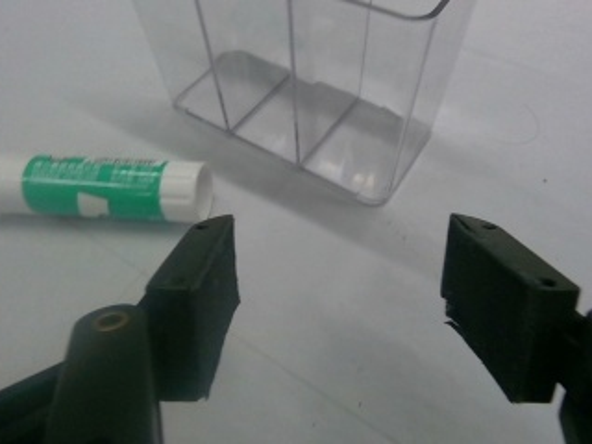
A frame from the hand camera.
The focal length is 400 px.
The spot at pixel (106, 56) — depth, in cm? 24.3 centimetres.
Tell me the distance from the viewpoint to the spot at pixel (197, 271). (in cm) Roughly 7.4 centimetres.
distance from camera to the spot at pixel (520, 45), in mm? I'd estimate 237 millimetres.
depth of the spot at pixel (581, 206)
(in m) Approximately 0.173 metres.
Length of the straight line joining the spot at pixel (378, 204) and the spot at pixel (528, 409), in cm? It comes to 9.4 centimetres.
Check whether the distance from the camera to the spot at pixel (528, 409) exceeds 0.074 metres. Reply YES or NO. YES
